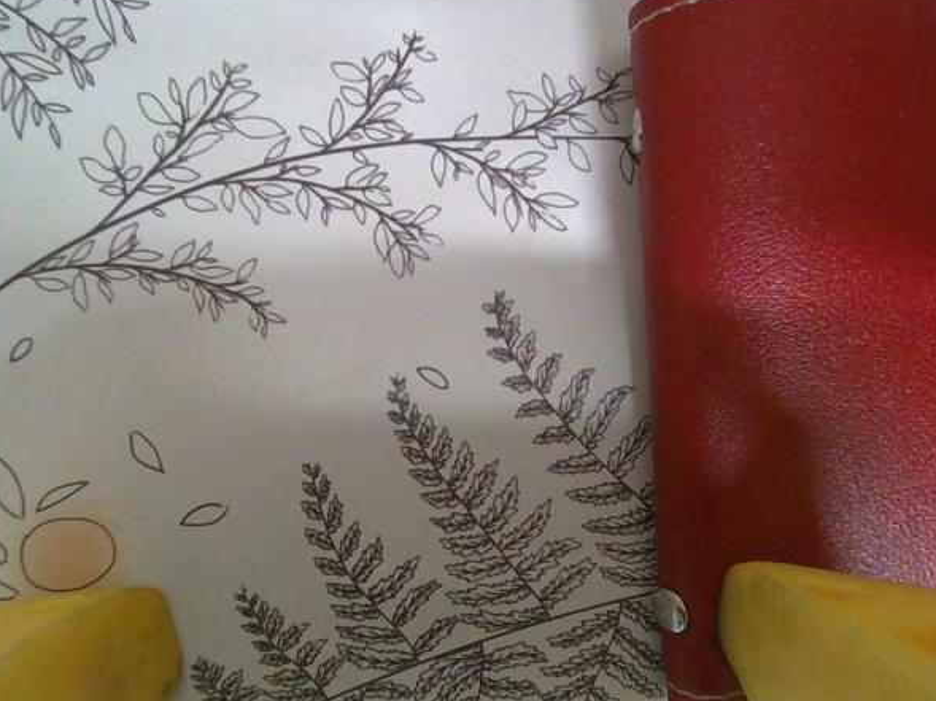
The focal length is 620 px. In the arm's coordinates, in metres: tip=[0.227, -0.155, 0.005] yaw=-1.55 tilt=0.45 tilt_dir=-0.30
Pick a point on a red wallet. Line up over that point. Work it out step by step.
Red wallet: at (793, 96)
Going straight down, the gripper lands at: (457, 582)
Gap right in the image ≈ 0.043 m
Gap up in the image ≈ 0.069 m
Image right, in the arm's axes = (cos(yaw), sin(yaw)) = (cos(-1.55), sin(-1.55)) = (0.021, -1.000)
Image up, in the arm's axes = (-sin(yaw), cos(yaw)) = (1.000, 0.021)
Move = gap right × image right + gap up × image up = 0.043 × (0.021, -1.000) + 0.069 × (1.000, 0.021) = (0.070, -0.042) m
New position = tip + move = (0.227, -0.155) + (0.070, -0.042) = (0.297, -0.197) m
Distance to move = √(0.070² + (-0.042)²) = 0.082 m
Lined up to begin with (within 0.02 m)? 0.082 ≥ 0.02, so no
